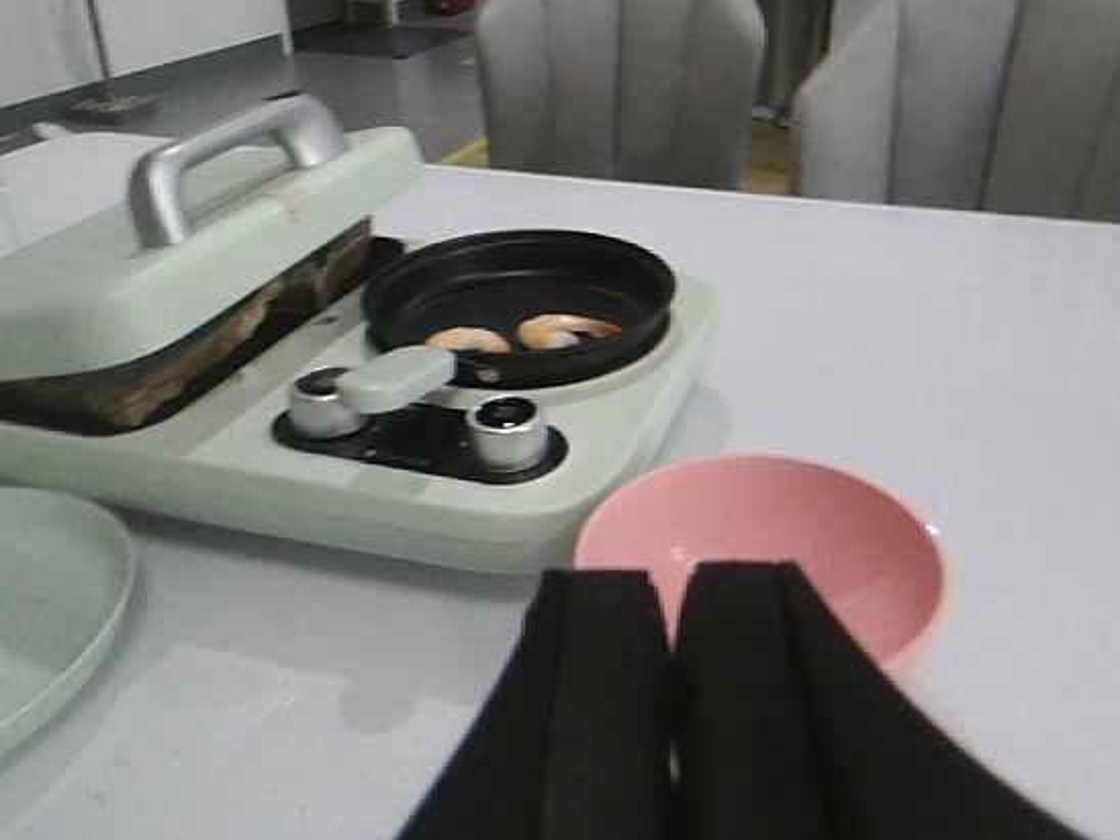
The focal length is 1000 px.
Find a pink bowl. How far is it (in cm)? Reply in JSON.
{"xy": [724, 507], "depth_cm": 40.5}
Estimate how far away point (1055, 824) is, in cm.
6.9
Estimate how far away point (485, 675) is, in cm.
39.1
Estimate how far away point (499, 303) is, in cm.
56.3
